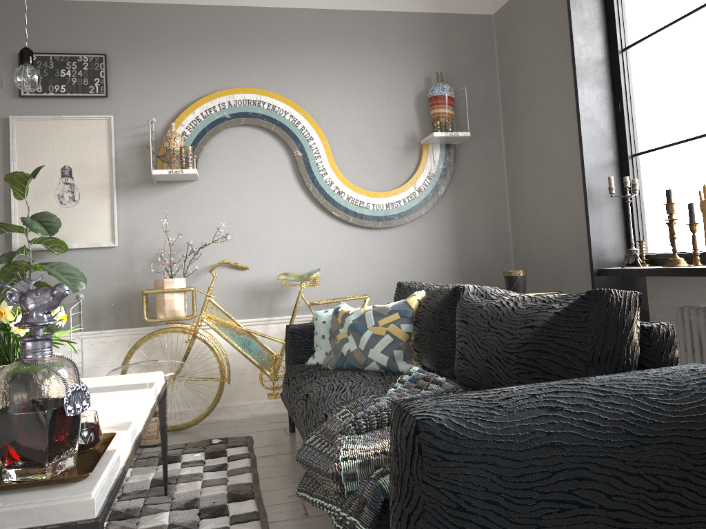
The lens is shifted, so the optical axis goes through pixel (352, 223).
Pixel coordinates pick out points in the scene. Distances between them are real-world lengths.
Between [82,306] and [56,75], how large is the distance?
140 centimetres

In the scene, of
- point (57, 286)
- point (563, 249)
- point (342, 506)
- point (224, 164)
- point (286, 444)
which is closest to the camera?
point (57, 286)

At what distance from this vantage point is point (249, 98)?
3909 millimetres

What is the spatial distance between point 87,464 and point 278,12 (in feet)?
11.0

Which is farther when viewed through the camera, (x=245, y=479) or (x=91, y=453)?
(x=245, y=479)

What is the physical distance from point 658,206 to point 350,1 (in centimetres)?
235

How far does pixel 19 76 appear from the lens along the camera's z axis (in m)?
1.79

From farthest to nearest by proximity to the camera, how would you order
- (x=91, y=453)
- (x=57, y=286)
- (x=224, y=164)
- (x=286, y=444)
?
(x=224, y=164)
(x=286, y=444)
(x=91, y=453)
(x=57, y=286)

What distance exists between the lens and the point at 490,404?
4.29 feet

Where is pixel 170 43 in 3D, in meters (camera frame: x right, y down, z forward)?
(-1.16, -1.14, 3.87)

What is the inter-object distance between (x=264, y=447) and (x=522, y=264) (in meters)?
2.08

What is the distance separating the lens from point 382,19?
4.19 metres

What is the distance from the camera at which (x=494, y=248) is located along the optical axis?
13.9 ft

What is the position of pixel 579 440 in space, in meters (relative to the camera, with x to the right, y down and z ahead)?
(0.48, 0.46, 1.28)

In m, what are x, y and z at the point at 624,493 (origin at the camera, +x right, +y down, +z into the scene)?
(0.57, 0.57, 1.28)

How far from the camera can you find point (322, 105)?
13.3 feet

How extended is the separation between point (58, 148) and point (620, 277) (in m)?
3.32

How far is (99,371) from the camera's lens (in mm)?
3618

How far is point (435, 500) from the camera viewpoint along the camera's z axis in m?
1.23

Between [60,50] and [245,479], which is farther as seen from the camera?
[60,50]

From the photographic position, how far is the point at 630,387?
1402 millimetres

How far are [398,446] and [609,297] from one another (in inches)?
29.3
